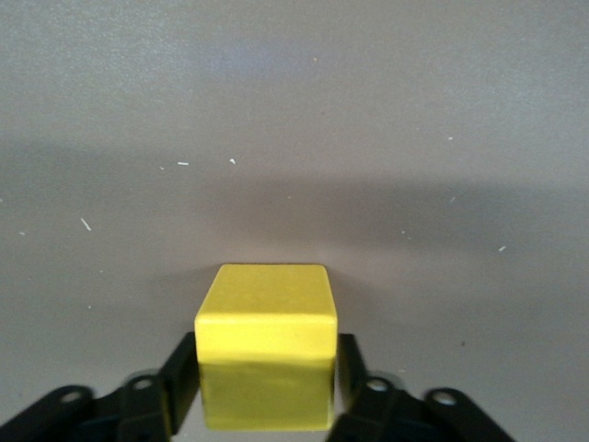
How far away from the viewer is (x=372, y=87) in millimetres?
148

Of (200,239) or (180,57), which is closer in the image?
(180,57)

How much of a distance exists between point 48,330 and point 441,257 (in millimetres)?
197

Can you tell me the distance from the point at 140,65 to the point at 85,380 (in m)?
0.160

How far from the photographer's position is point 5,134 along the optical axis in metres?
0.151

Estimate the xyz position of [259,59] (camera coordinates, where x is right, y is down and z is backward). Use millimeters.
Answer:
(-15, -66, -144)

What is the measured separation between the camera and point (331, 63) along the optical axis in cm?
14.5

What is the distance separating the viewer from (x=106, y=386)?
186 millimetres

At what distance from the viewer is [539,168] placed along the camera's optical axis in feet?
0.519

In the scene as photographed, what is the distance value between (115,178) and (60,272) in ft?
0.182

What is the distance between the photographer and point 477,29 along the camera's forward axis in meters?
0.143

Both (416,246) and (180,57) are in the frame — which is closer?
(180,57)

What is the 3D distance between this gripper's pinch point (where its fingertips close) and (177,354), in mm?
46

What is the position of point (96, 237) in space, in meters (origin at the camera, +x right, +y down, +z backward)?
(-0.093, 0.007, -0.164)

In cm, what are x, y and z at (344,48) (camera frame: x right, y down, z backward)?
(1.9, -7.1, -14.4)

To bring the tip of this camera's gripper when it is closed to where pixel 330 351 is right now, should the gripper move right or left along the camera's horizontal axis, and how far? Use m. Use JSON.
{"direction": "right", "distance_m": 0.023}

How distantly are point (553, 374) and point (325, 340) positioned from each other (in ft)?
0.478

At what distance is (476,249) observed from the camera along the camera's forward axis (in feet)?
0.552

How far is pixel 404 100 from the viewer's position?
0.150m

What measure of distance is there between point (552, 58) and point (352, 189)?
98mm

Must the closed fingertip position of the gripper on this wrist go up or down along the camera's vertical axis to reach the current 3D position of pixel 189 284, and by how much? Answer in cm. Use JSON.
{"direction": "up", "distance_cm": 3.0}

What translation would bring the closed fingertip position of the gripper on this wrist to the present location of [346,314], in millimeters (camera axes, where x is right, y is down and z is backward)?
(35, -14, -13)

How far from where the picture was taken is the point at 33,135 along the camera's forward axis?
151 mm

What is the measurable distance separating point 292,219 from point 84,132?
9.7cm
